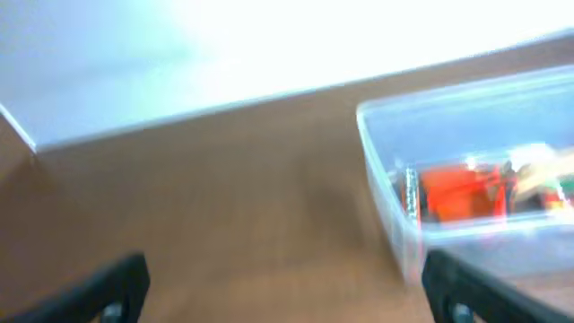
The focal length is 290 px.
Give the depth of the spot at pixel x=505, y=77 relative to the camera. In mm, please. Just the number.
526
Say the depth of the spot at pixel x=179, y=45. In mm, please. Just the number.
560
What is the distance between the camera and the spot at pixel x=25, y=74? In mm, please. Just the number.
565
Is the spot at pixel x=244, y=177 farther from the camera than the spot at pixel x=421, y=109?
Yes
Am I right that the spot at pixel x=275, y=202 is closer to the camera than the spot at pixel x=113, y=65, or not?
Yes
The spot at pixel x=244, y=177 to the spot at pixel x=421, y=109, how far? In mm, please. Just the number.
257
